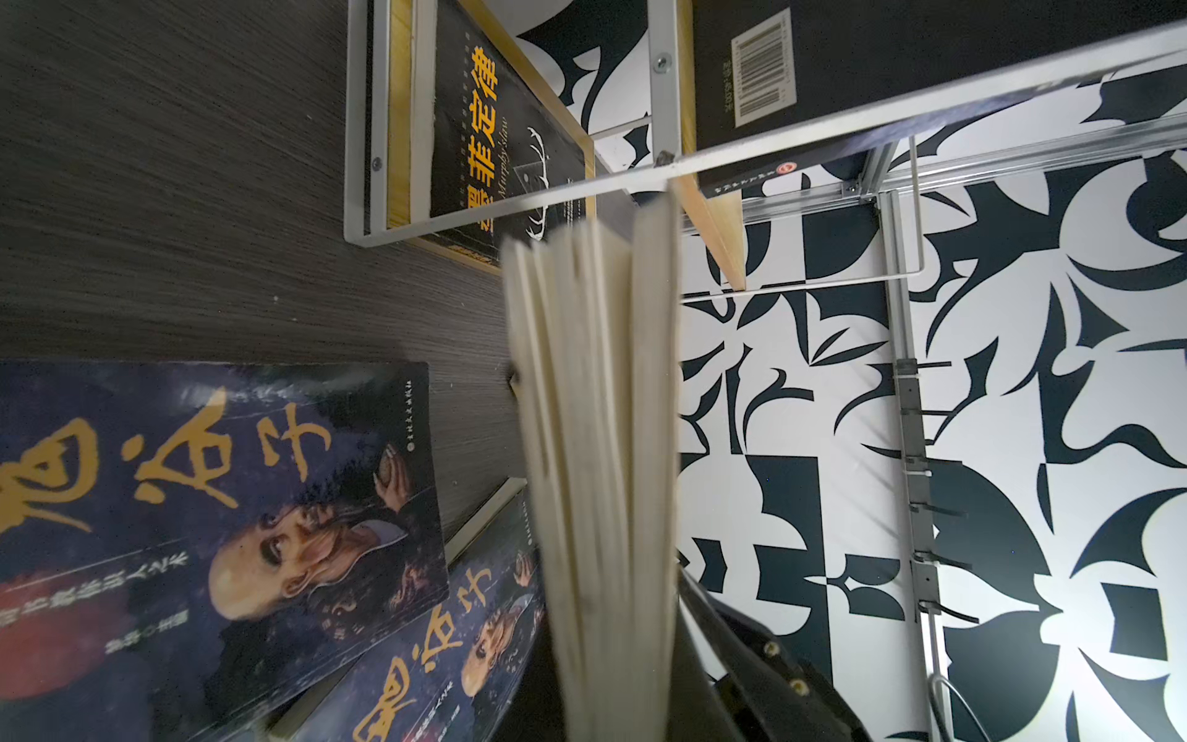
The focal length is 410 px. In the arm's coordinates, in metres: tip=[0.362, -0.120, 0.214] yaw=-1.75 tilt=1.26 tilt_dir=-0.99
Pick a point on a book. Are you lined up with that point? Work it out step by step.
Book: at (220, 519)
Where the gripper would land if it went straight down: (179, 544)
Gap right in the image ≈ 0.012 m
Gap up in the image ≈ 0.007 m
Image right, in the arm's axes = (cos(yaw), sin(yaw)) = (cos(-1.75), sin(-1.75)) = (-0.178, -0.984)
Image up, in the arm's axes = (-sin(yaw), cos(yaw)) = (0.984, -0.178)
Move = gap right · image right + gap up · image up = 0.012 · (-0.178, -0.984) + 0.007 · (0.984, -0.178) = (0.005, -0.013) m
Target = tip + move = (0.362, -0.120) + (0.005, -0.013) = (0.367, -0.133) m
Distance to move = √(0.005² + (-0.013)²) = 0.014 m
Lined up (within 0.02 m)? 0.014 < 0.02, so yes
